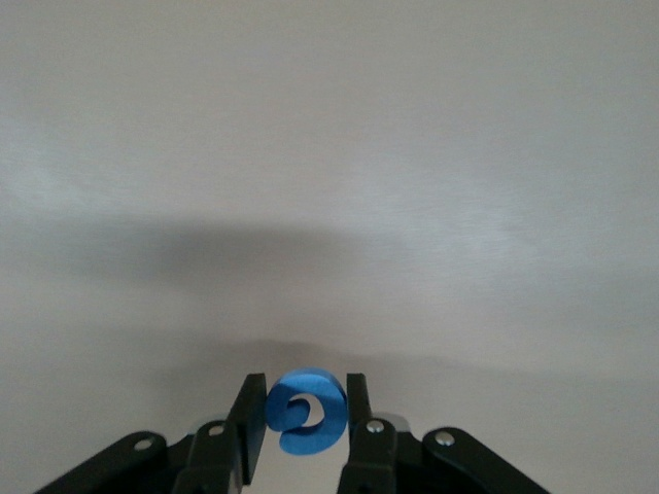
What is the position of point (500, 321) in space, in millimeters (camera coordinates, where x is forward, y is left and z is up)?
(209, -89, -38)

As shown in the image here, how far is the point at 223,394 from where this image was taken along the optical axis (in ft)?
0.69

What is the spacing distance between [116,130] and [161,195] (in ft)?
0.14

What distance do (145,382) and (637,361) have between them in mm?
261

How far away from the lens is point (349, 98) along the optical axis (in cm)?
20.6

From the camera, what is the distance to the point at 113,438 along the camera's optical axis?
211 millimetres

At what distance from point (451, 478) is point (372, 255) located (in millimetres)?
122

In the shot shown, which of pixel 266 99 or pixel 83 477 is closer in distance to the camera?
pixel 83 477

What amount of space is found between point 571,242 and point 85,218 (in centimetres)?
25.6

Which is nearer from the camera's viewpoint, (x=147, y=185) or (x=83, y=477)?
(x=83, y=477)

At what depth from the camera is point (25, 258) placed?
208 millimetres

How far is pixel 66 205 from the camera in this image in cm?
20.8

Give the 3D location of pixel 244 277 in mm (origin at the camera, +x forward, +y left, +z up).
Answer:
(208, 46, -15)

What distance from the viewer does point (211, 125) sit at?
8.13 inches

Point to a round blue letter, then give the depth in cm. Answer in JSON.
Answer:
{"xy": [306, 411], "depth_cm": 15.0}

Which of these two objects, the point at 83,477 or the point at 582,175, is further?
the point at 582,175

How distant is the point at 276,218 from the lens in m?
0.21

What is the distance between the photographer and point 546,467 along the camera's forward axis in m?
0.21
